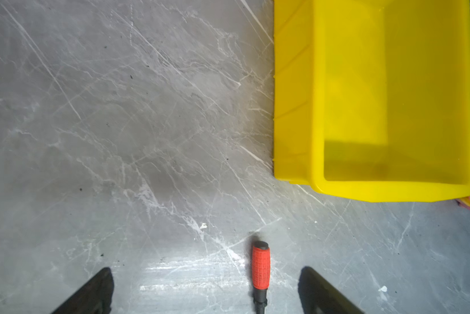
- If the gripper moves right in the camera's view, relative to the screwdriver seen at column 261, row 249 is it heading away from it or toward it?
- Toward it
- For a grab at the centre of this view, which way should the robot correct to get the bin seen at column 375, row 117, left or right?
- Right
